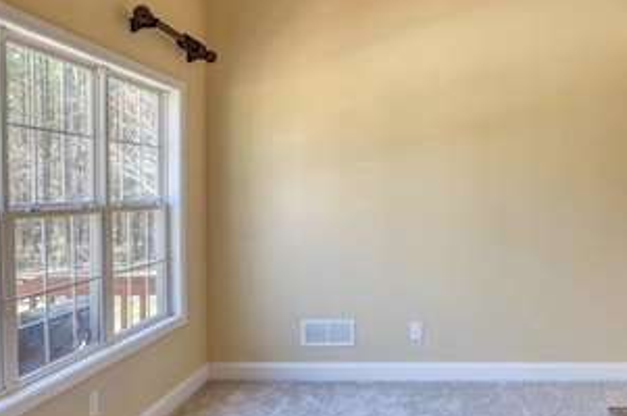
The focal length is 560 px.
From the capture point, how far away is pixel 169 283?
4.09 meters

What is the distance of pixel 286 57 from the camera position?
429cm

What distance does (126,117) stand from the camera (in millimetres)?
3636

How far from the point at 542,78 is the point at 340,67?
1.50 m

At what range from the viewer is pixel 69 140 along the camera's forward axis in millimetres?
3098

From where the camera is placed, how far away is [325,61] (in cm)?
423

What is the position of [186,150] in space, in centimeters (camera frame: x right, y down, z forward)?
(-81, -39, 416)

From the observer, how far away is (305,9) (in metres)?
4.23

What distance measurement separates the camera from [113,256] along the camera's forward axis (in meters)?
3.43

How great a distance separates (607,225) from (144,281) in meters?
3.20

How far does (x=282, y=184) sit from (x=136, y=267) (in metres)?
1.16

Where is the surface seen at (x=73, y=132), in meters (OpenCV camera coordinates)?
(-1.13, -0.38, 3.12)

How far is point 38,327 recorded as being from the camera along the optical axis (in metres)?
2.87

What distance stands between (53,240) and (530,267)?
2.98 meters

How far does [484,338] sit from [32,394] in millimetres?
2789

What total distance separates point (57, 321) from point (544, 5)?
361 cm

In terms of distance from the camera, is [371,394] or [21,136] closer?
[21,136]

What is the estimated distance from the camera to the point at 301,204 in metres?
4.33

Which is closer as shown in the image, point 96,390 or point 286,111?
point 96,390

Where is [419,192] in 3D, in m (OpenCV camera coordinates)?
(0.82, -0.12, 4.12)

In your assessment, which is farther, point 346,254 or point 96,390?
point 346,254
